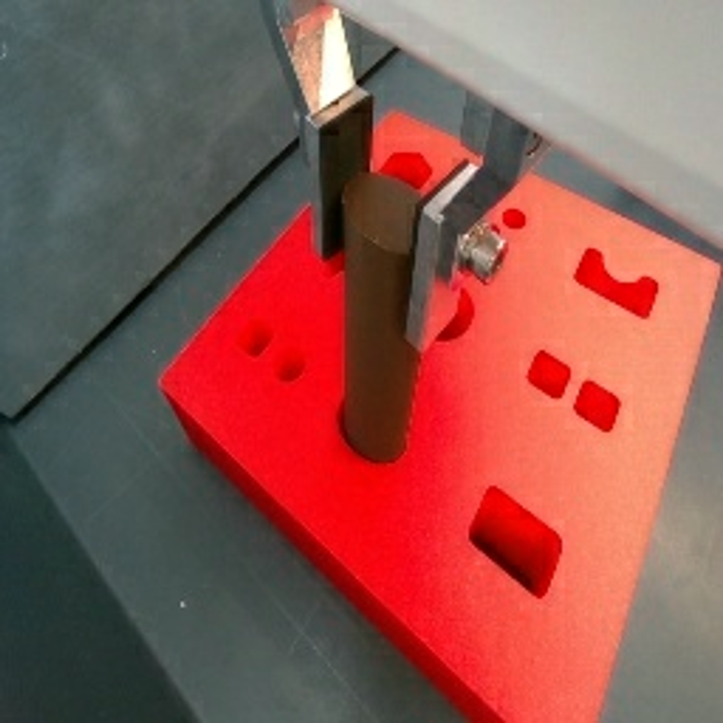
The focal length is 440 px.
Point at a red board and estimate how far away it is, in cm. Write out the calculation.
Pixel: (560, 405)
Opposite edges: (177, 358), (659, 491)
Span in pixels = √((659 - 177)² + (491 - 358)²) = 500 px
Real span ≈ 24.2 cm
Distance from the camera = focal length × real span / span in pixels = 440 × 24.2 / 500 = 21.3 cm
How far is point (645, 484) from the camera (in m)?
0.196
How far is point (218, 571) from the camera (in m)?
0.239
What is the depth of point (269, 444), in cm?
21.7
